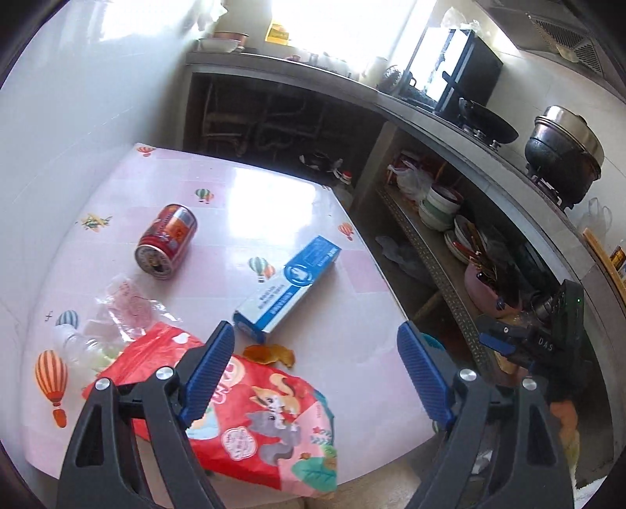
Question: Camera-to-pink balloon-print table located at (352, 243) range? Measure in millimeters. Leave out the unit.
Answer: 469

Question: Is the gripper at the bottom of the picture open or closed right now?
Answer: It's open

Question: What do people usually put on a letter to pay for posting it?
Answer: A postage stamp

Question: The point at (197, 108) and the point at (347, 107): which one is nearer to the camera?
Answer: point at (197, 108)

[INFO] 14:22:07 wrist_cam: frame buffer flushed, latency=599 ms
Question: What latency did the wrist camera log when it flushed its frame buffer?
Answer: 599 ms

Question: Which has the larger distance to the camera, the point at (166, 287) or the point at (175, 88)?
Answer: point at (175, 88)

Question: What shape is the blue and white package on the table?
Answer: A long rectangular box

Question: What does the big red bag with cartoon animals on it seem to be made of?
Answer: It seems to be made of thin, flexible plastic.

